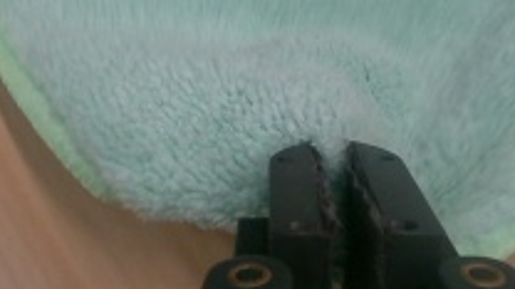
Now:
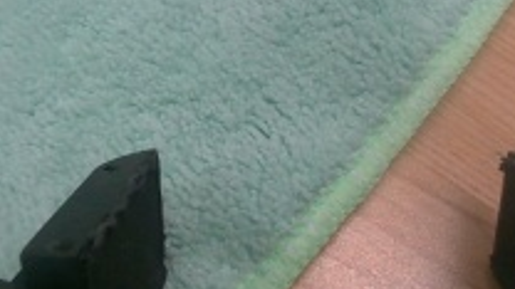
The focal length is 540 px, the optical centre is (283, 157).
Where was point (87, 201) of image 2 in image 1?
on the gripper
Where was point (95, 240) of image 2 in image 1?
on the gripper
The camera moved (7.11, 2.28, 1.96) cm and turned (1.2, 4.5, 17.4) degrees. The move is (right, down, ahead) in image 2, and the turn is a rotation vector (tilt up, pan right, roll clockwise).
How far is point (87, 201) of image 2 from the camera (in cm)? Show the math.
In image 1: it moves with the camera, so can't triangulate
Depth ≈ 7.5 cm
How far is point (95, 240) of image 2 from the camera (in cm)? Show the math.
In image 1: it moves with the camera, so can't triangulate
Depth ≈ 6.6 cm
